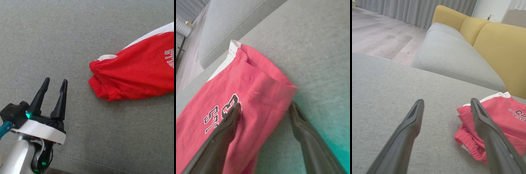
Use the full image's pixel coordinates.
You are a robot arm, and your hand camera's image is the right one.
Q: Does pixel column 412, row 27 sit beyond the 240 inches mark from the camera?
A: No
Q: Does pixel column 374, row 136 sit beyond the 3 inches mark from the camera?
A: Yes
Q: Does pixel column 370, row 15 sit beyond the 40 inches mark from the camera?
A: Yes
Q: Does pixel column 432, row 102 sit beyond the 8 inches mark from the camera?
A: Yes
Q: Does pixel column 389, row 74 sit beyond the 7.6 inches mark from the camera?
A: Yes
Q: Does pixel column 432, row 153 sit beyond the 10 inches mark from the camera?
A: No
